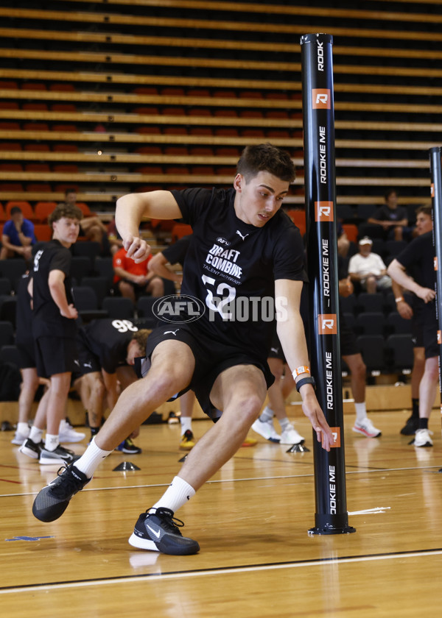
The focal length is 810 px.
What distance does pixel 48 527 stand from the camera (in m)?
3.24

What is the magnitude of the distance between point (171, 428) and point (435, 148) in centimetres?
485

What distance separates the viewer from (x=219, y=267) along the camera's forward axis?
313 cm

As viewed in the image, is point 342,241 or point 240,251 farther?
point 342,241

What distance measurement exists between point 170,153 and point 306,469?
36.2 feet

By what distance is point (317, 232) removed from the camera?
2998 mm

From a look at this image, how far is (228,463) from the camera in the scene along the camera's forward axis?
212 inches

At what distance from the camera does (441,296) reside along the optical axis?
15.0ft

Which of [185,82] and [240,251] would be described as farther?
[185,82]

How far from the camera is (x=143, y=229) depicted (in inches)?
574

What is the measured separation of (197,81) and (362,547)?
45.4ft

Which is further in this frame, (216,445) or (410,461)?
(410,461)

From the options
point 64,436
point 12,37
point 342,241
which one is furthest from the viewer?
point 12,37

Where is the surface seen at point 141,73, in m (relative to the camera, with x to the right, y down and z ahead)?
(-1.53, -4.55, 15.58)

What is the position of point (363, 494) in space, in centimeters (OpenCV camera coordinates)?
(67, 88, 382)

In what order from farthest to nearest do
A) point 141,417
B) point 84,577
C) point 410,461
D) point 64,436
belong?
point 64,436
point 410,461
point 141,417
point 84,577

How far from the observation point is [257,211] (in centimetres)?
300

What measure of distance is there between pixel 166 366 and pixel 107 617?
3.41ft

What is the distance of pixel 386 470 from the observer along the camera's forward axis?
183 inches

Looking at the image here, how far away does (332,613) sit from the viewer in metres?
1.90

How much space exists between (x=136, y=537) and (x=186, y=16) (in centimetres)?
1464

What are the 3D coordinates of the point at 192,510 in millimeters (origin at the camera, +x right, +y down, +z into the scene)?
(-125, 889, 3564)

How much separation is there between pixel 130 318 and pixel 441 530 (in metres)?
6.87
